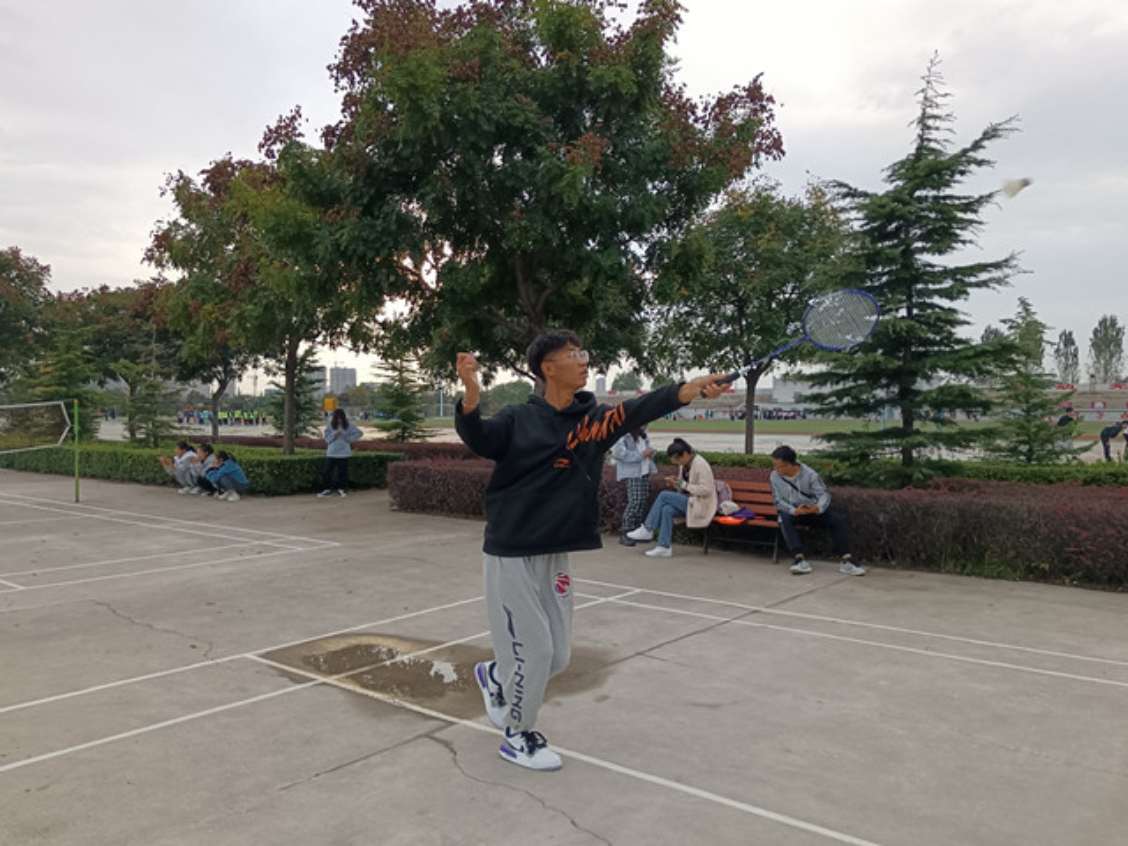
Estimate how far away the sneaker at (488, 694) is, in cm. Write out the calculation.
Edge pixels: (482, 661), (500, 729)
True span parallel to the image plane ≈ 29.8 cm
Span in the image = sqrt((500 - 482)^2 + (729 - 661)^2) = 70 px
Focal length ≈ 880 px
Distance = focal length * true span / span in the image = 880 * 29.8 / 70 = 374.6 cm
